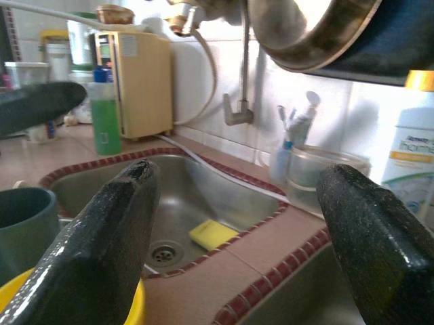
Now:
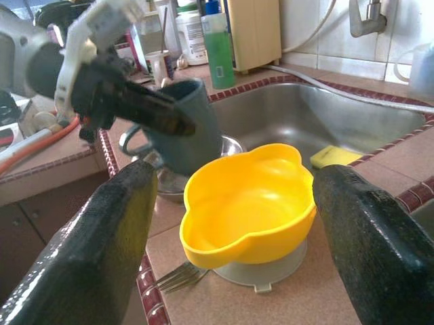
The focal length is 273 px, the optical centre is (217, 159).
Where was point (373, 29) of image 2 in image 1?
[244, 120]
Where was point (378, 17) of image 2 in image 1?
[246, 111]
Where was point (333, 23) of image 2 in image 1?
[215, 108]
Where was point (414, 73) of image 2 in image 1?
[272, 163]
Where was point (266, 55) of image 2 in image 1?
[157, 125]
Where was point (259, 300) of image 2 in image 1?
out of view
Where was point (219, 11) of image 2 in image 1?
[109, 81]
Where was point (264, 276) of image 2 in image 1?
out of view
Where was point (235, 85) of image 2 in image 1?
[120, 153]
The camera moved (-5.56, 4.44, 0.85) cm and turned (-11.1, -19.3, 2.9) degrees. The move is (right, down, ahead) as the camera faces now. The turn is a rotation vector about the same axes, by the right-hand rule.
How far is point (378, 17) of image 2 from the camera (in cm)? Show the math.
Same point in image 1: (246, 111)
Lens distortion: small
With the camera's turn undone = (246, 111) rotated by (11.1, 19.3, -2.9) degrees = (347, 41)
Disparity in x = 347 - 378 = -31 px
Pixels from centre = 347 - 217 = 130 px
Depth = (focal length * move right - pixels from centre * move ahead) / disparity = (273 * (-5.56) - 130 * 0.85) / (-31) = (-1517.88 - 110.5) / (-31) = -1628.38 / (-31) = 52.5 cm
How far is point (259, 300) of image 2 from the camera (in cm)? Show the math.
Same point in image 1: out of view, so can't triangulate
Estimated depth ~ 20.9 cm
